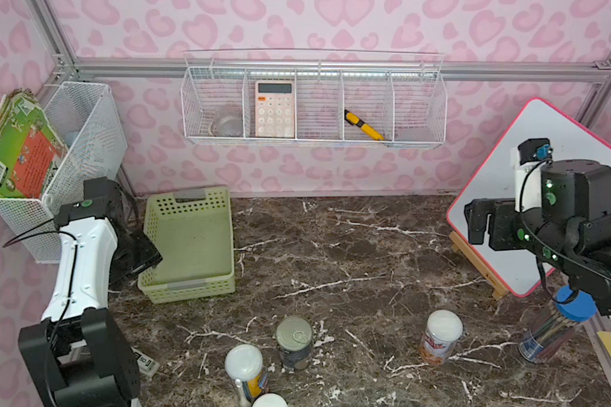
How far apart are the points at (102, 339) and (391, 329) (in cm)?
63.7
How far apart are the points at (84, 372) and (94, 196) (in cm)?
32.3
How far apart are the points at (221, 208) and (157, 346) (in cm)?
40.2
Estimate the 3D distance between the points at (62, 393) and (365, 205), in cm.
87.3
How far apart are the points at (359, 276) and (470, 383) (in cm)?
33.8
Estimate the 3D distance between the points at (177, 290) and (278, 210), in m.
0.358
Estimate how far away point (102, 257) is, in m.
0.573
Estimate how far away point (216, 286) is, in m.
0.992
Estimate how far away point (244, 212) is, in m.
1.197
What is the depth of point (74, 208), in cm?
63.7
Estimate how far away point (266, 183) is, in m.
1.251
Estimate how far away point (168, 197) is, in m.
1.138
